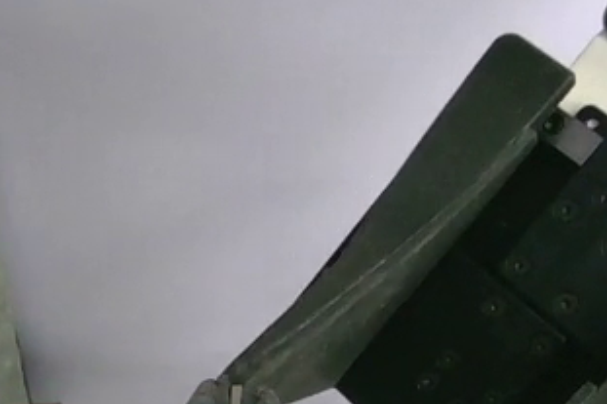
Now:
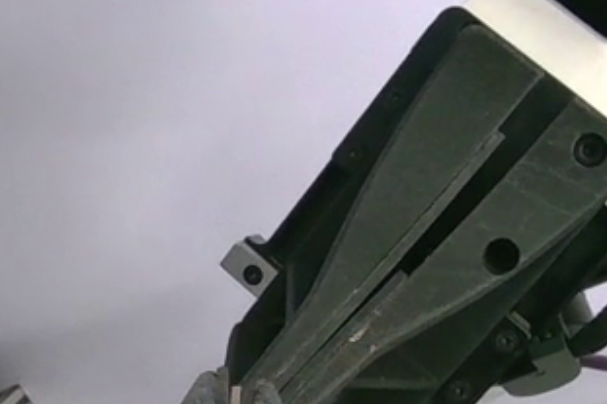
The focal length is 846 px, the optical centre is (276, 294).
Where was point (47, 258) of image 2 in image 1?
[137, 297]
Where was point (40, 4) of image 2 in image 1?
[223, 67]
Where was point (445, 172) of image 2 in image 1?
moved
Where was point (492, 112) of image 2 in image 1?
moved
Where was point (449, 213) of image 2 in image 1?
moved
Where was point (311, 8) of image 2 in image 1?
hidden
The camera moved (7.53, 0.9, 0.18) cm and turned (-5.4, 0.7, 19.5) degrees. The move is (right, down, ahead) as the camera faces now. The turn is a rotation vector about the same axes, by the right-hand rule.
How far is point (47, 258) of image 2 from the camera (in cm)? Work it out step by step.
In image 1: (137, 297)
Lens distortion: small
Without the rotation = (137, 297) rotated by (5.4, -0.7, -19.5) degrees = (122, 267)
Disparity in x = 122 − 47 = 75 px
Pixels from centre = 122 − 276 = -154 px
Depth = (focal length × move right − pixels from centre × move ahead) ÷ disparity = (846 × 7.53 − (-154) × 0.18) ÷ 75 = (6370.38 − (-27.72)) ÷ 75 = 6398.1 ÷ 75 = 85.3 cm
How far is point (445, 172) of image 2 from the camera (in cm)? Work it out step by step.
In image 1: it moved, so can't triangulate
Depth by eye ≈ 19.2 cm
